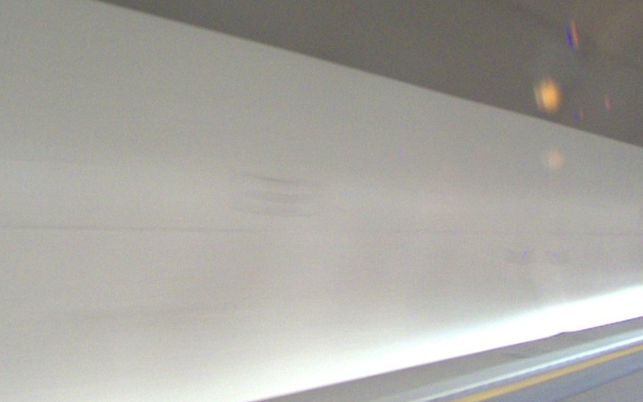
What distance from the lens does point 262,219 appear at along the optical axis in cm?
592

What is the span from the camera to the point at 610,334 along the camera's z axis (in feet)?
31.5

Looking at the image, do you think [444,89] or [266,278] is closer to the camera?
[266,278]

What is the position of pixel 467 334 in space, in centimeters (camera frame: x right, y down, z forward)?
(168, 151, 781)

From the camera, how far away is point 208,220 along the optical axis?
18.0 ft

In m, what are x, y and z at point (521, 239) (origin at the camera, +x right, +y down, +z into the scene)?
(2.74, 0.52, 9.35)

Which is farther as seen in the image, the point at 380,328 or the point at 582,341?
the point at 582,341

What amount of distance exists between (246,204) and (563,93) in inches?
233

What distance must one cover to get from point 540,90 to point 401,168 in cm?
301

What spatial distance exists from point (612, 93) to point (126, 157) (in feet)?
28.0

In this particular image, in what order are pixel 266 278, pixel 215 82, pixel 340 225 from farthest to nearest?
pixel 340 225
pixel 266 278
pixel 215 82

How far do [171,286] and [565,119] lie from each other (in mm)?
7100

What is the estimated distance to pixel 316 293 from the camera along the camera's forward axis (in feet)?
20.5

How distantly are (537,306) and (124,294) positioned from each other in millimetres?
6346

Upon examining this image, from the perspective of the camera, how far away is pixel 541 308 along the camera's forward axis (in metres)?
9.31

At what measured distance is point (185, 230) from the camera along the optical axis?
17.4ft

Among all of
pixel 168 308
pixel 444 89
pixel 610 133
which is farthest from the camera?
pixel 610 133

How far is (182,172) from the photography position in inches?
210

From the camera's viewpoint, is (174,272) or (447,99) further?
(447,99)

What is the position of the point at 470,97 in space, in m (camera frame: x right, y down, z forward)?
(1.78, -1.19, 8.19)

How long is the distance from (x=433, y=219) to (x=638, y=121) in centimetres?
599

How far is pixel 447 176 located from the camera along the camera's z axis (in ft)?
26.5

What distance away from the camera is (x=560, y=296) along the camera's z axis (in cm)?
988
